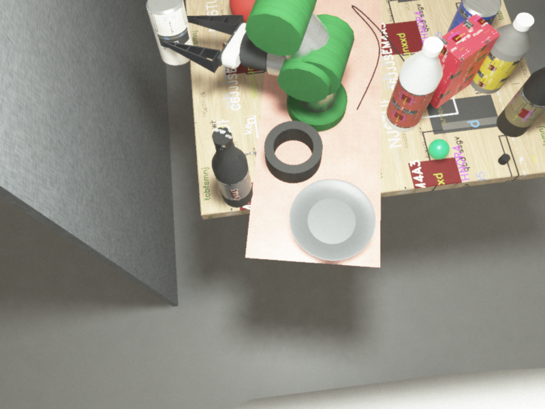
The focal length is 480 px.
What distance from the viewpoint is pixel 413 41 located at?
1.034 metres

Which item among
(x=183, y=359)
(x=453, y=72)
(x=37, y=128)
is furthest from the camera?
(x=183, y=359)

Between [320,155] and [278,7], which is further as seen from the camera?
[320,155]

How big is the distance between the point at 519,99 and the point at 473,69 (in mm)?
107

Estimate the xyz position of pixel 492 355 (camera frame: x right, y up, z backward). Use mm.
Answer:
(767, -527, -1666)

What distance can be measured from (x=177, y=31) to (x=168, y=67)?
4.359 ft

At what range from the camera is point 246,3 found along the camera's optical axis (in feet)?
3.282

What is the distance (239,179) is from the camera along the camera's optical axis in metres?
0.798

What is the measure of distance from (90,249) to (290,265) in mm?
927

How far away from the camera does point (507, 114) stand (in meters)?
0.912

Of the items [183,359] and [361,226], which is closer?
[361,226]

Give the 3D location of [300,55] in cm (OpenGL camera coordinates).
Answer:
(4.6, 24.4, -78.3)

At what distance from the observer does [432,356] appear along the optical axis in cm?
167.1

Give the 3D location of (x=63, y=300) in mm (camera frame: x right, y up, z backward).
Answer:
(-782, -357, -1781)

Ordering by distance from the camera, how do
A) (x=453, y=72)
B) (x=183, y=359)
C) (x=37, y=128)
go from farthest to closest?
(x=183, y=359) > (x=453, y=72) > (x=37, y=128)

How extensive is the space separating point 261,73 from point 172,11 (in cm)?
24.7

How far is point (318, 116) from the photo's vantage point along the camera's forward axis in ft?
3.076

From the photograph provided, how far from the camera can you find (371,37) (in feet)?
3.414

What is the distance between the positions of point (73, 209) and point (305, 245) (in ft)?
1.478

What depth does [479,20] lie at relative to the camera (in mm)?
858

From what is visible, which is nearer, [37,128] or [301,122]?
[37,128]

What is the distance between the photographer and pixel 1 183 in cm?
67.9

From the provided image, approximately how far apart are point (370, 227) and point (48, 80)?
0.650 metres
